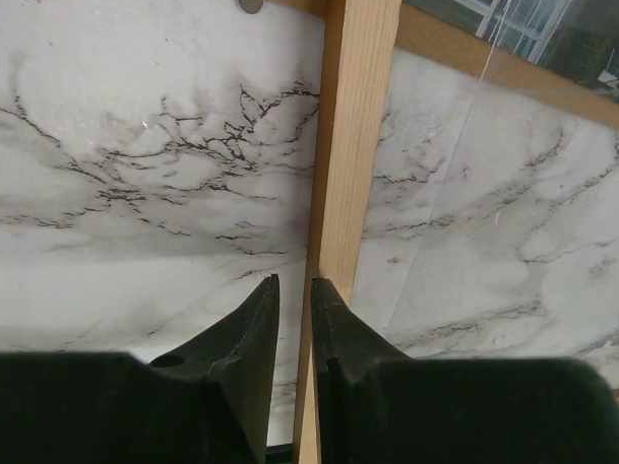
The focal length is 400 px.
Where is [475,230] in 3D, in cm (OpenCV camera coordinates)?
(7.7, 0.0, 18.2)

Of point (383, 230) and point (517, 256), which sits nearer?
point (383, 230)

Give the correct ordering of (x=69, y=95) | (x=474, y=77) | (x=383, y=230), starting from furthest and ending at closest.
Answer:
(x=383, y=230), (x=474, y=77), (x=69, y=95)

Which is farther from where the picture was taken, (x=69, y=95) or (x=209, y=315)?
(x=209, y=315)

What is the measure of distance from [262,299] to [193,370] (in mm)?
48

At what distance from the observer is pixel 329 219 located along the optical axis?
14.1cm

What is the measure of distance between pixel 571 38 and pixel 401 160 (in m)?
0.070

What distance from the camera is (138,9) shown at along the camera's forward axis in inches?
4.41

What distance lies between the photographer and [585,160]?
172 mm

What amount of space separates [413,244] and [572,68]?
8.9 cm

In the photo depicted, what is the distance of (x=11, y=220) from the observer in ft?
0.455

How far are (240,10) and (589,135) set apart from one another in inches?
5.81

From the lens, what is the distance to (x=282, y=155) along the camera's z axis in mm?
144

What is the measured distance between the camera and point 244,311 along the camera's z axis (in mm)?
106

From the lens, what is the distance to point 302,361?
7.92 inches

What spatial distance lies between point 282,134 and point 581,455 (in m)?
0.126

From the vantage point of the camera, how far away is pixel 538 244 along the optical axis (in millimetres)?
195

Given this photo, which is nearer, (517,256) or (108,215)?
(108,215)

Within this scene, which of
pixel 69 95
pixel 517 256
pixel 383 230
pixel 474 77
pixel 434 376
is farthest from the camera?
pixel 517 256

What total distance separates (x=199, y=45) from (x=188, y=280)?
0.302 ft

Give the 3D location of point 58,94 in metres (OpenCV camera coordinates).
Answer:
(-0.075, -0.041, 0.120)

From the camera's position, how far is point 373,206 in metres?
0.164

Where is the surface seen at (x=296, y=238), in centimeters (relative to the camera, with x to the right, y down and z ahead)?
(-0.5, 0.3, 16.6)
